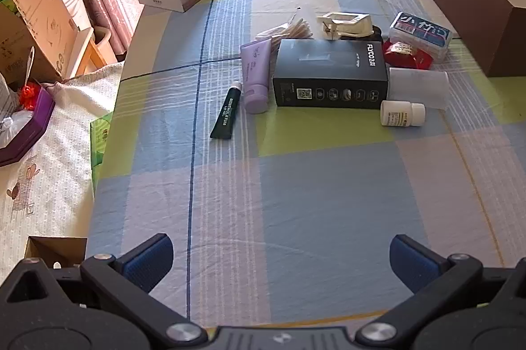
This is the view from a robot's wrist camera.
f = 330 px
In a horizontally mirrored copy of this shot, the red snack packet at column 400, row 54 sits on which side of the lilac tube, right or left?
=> Left.
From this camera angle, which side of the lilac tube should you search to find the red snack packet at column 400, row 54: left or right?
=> Right.
